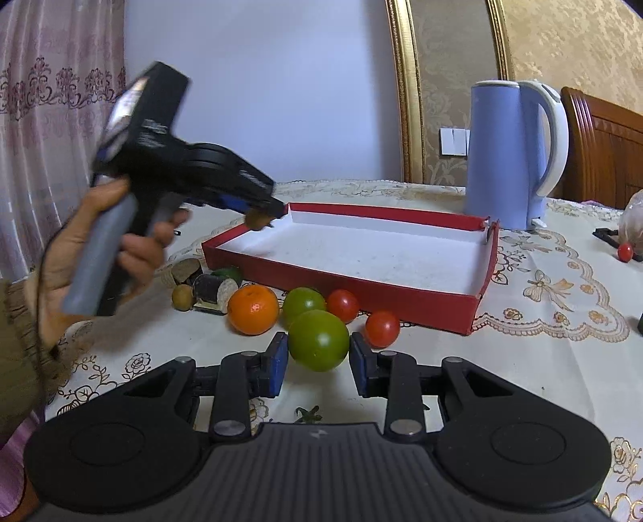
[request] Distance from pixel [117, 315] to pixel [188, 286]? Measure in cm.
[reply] 10.2 centimeters
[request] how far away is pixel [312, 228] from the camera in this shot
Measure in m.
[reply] 0.462 meters
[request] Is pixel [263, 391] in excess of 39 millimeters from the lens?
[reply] yes
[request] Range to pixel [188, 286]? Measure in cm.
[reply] 28.8 centimeters
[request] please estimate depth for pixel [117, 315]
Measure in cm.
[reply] 28.5 centimeters
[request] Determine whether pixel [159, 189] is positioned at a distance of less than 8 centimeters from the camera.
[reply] no
